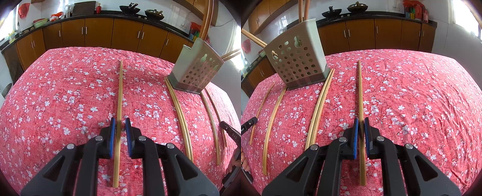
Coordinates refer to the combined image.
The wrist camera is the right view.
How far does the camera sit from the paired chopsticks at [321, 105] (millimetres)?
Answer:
153
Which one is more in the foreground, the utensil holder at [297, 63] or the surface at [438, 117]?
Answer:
surface at [438, 117]
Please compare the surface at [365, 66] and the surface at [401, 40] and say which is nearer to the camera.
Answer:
surface at [365, 66]
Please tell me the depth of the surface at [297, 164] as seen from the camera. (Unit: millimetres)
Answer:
40
